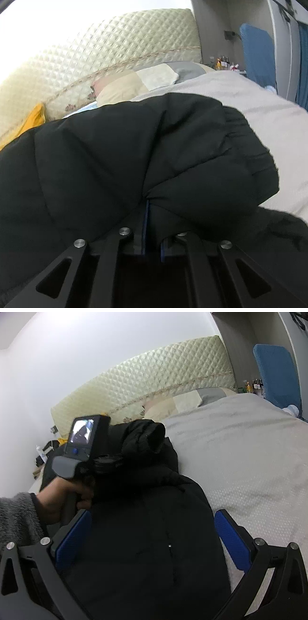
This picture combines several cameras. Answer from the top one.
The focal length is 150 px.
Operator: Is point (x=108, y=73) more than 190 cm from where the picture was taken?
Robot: No.
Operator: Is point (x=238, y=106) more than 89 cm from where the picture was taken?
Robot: No.
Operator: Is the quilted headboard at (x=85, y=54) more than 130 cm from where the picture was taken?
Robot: No.
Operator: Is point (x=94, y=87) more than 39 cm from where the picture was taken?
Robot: Yes.
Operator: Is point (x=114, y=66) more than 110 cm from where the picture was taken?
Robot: No.
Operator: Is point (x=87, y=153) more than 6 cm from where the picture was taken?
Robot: Yes.
